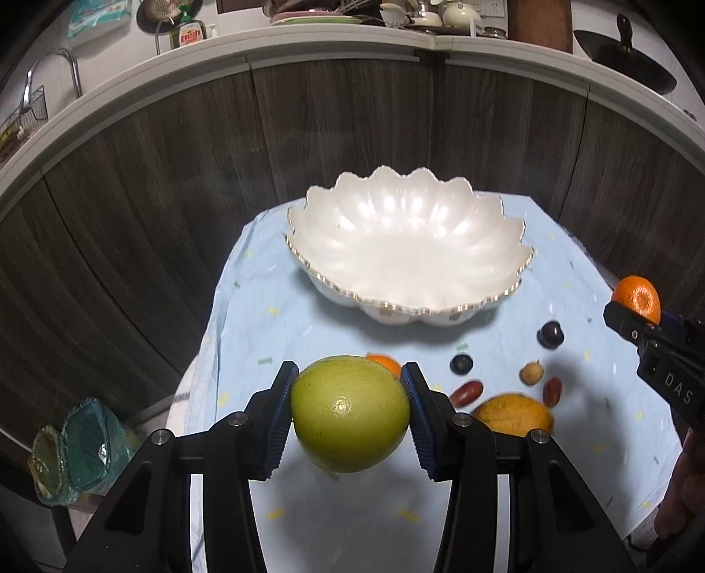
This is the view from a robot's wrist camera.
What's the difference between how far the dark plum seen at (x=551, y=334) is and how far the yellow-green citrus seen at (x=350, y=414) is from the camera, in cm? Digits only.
14.1
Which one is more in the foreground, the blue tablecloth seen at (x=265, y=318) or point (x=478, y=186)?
blue tablecloth seen at (x=265, y=318)
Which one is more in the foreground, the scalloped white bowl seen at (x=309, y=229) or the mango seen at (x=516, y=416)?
mango
